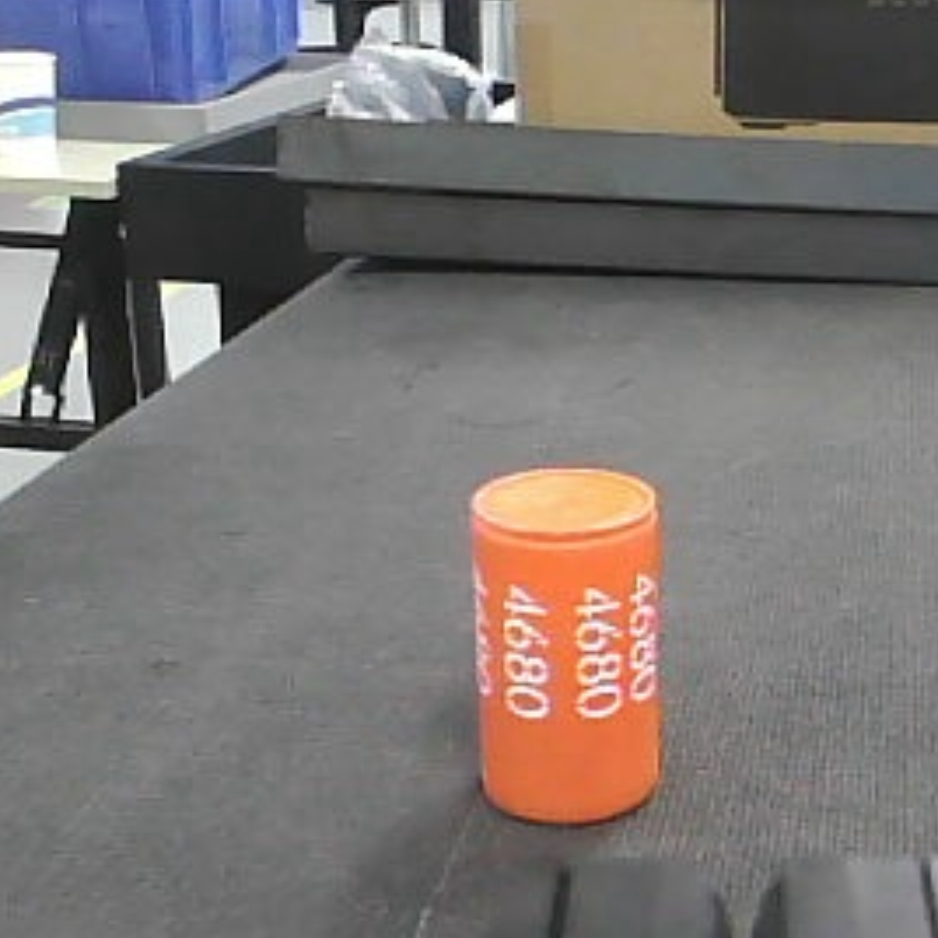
What distance separates the orange cylinder seen at x=568, y=642 from the camera?
around 41.6 centimetres
What would you say the width of the orange cylinder seen at x=568, y=642 is?
around 4.5 centimetres
What's the span of the orange cylinder seen at x=568, y=642 along its longest direction?
around 8.9 centimetres
